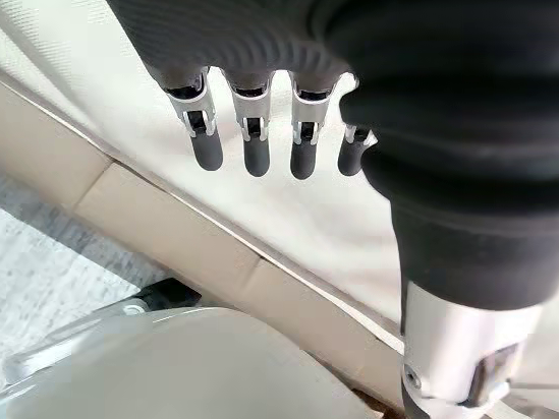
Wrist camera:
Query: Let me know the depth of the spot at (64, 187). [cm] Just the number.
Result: 38.0
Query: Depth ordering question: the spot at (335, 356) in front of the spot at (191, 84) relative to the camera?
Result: No
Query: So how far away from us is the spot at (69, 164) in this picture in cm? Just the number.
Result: 37.9
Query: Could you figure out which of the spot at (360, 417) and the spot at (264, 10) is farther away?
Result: spot at (360, 417)
